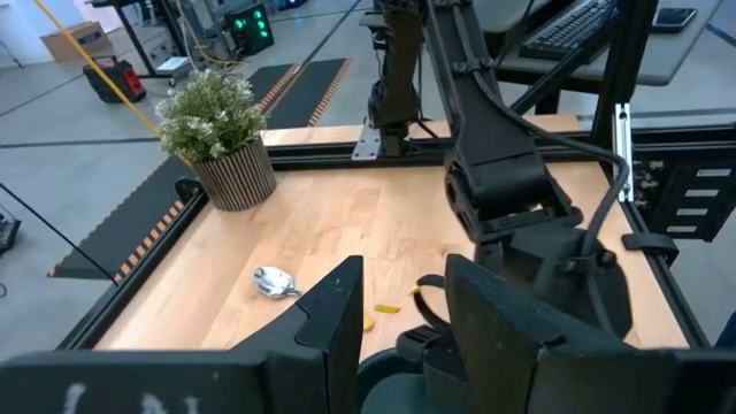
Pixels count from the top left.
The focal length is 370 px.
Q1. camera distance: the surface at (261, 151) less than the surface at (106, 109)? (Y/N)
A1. Y.

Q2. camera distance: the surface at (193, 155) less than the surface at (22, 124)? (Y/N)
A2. Y.

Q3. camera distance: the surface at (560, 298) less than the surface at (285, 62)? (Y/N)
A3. Y.

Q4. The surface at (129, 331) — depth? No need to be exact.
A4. Approximately 515 mm.

